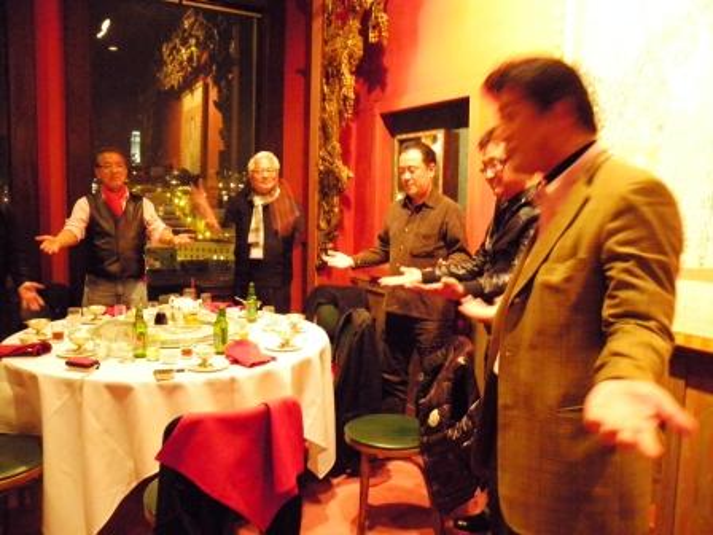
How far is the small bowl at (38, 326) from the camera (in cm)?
287.5
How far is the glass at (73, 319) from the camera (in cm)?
304.8
